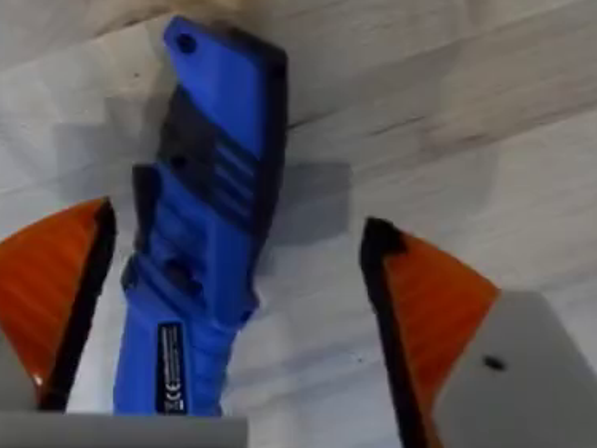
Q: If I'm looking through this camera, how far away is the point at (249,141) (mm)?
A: 198 mm
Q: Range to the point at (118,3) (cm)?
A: 20.6 cm
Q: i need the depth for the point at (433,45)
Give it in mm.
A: 232 mm
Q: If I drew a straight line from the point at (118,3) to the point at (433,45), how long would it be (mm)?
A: 122 mm
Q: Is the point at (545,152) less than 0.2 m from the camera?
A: nope
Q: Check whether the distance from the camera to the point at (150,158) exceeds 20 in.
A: nope
